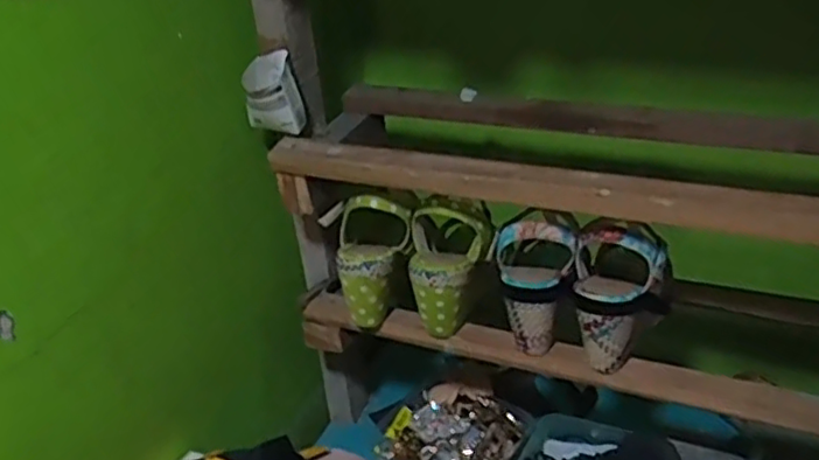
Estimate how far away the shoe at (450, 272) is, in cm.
78.7
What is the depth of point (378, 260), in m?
0.782
